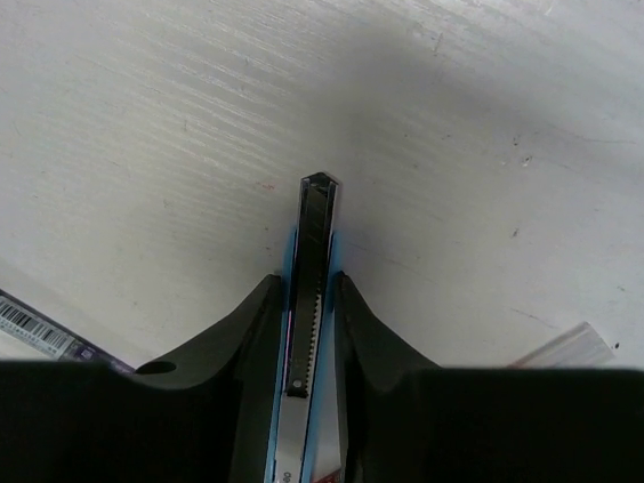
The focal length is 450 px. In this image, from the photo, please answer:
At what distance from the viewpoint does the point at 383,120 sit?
0.410ft

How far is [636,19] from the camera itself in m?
0.109

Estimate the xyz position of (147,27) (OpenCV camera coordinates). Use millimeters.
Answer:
(-47, -58, 120)

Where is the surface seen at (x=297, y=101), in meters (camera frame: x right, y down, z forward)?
(-0.007, -0.039, 0.125)

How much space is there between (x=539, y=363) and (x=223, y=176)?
12.6 centimetres

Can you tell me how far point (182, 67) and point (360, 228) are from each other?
0.069 metres

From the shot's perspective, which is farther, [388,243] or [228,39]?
[388,243]

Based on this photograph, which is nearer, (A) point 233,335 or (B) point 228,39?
(A) point 233,335

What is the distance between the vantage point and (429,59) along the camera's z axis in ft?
0.384

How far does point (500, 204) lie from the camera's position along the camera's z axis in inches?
5.22

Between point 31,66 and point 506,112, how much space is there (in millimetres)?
135

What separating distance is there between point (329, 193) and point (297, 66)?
0.120 ft

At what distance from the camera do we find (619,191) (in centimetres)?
12.7

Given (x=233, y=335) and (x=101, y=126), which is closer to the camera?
(x=233, y=335)

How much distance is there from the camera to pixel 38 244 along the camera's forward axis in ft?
0.502

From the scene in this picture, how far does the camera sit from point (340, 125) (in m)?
0.127

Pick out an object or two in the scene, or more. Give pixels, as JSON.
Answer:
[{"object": "clear strip", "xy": [568, 346]}]

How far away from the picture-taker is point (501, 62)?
11.6cm
